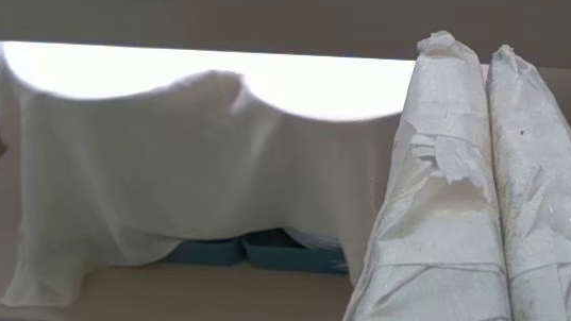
Looking at this photo, is the surface at column 263, row 223 or the surface at column 240, row 37 farther from where the picture was taken? Answer in a sentence. -> The more distant is the surface at column 263, row 223.
Looking at this photo, is the surface at column 220, row 91 or the surface at column 32, row 250 farther from where the picture was taken? Answer in a sentence. -> The more distant is the surface at column 32, row 250.
Looking at this photo, is the surface at column 319, row 35 or the surface at column 184, row 236 farther from where the picture was taken? Answer in a sentence. -> The more distant is the surface at column 184, row 236.
What's the distance from my viewpoint to the surface at column 93, row 117? Tell me briefly. -> Looks like 74.1 centimeters.
